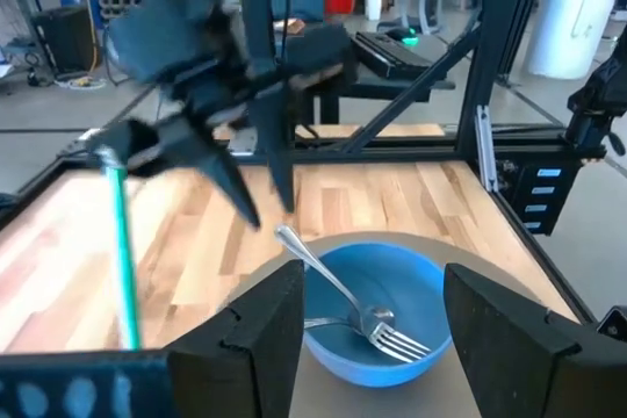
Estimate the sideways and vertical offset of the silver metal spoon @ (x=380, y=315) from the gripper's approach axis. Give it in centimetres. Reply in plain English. In the gripper's own frame, pointing the fingers straight at the silver metal spoon @ (x=380, y=315) calls for a shift of 2.6 cm right and 17.9 cm down.
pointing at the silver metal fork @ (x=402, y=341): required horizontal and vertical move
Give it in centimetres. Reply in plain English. The move is 4.5 cm right and 18.8 cm down.
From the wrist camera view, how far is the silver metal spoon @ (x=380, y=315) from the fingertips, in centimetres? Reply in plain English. Around 29.7 cm, I'd say.
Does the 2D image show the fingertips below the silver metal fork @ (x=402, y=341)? No.
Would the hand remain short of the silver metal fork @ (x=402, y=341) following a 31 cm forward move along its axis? No
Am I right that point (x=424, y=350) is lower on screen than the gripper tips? Yes.
